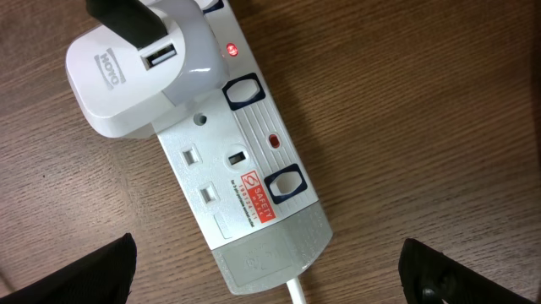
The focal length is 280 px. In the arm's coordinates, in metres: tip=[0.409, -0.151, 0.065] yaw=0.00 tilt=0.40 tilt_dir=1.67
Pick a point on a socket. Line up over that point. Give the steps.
Socket: at (245, 169)
Where the gripper would land: (272, 213)
Error right in the image ≈ -0.015 m
Error up in the image ≈ 0.024 m
Image right, in the arm's axes = (cos(yaw), sin(yaw)) = (cos(0.00), sin(0.00)) = (1.000, 0.000)
Image up, in the arm's axes = (-sin(yaw), cos(yaw)) = (0.000, 1.000)
Move = error right * image right + error up * image up = -0.015 * (1.000, 0.000) + 0.024 * (0.000, 1.000) = (-0.015, 0.024) m
Goal = tip + move = (0.409, -0.151) + (-0.015, 0.024) = (0.394, -0.127) m
Length of the move = sqrt((-0.015)^2 + 0.024^2) = 0.028 m
Lined up before the move (within 0.02 m)? 0.028 >= 0.02, so no
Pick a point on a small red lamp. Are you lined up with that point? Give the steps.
Small red lamp: at (230, 49)
Where the gripper would land: (272, 213)
Error right in the image ≈ -0.023 m
Error up in the image ≈ 0.089 m
Image right, in the arm's axes = (cos(yaw), sin(yaw)) = (cos(0.00), sin(0.00)) = (1.000, 0.000)
Image up, in the arm's axes = (-sin(yaw), cos(yaw)) = (0.000, 1.000)
Move = error right * image right + error up * image up = -0.023 * (1.000, 0.000) + 0.089 * (0.000, 1.000) = (-0.023, 0.089) m
Goal = tip + move = (0.409, -0.151) + (-0.023, 0.089) = (0.386, -0.062) m
Length of the move = sqrt((-0.023)^2 + 0.089^2) = 0.092 m
Lined up (within 0.02 m)? 0.092 >= 0.02, so no
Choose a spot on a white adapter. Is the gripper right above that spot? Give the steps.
White adapter: at (135, 76)
Where the gripper would land: (272, 213)
Error right in the image ≈ -0.056 m
Error up in the image ≈ 0.065 m
Image right, in the arm's axes = (cos(yaw), sin(yaw)) = (cos(0.00), sin(0.00)) = (1.000, 0.000)
Image up, in the arm's axes = (-sin(yaw), cos(yaw)) = (0.000, 1.000)
Move = error right * image right + error up * image up = -0.056 * (1.000, 0.000) + 0.065 * (0.000, 1.000) = (-0.056, 0.065) m
Goal = tip + move = (0.409, -0.151) + (-0.056, 0.065) = (0.353, -0.086) m
Length of the move = sqrt((-0.056)^2 + 0.065^2) = 0.086 m
Lined up (within 0.02 m)? 0.086 >= 0.02, so no
